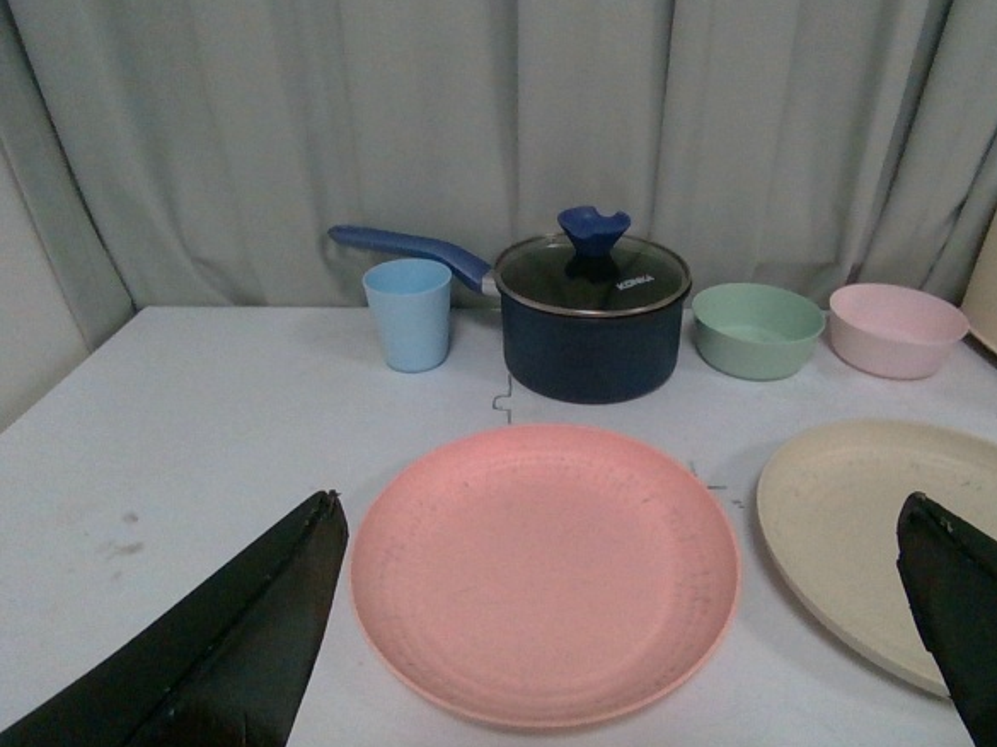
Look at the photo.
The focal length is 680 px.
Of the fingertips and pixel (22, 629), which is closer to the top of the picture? The fingertips are nearer the top of the picture than pixel (22, 629).
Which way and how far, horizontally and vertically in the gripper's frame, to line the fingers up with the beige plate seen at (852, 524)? The in-plane displacement from the gripper axis to the beige plate seen at (852, 524) amounts to 193 mm to the right and 249 mm down.
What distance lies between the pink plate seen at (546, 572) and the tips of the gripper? Around 334 mm to the pink plate seen at (546, 572).
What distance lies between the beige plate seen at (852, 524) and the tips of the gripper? Around 402 mm to the beige plate seen at (852, 524).
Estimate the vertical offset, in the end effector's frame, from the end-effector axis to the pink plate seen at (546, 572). The gripper's vertical error to the pink plate seen at (546, 572), expressed in its own frame, is 254 mm down.
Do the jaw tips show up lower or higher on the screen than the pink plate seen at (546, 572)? The jaw tips are higher in the picture.
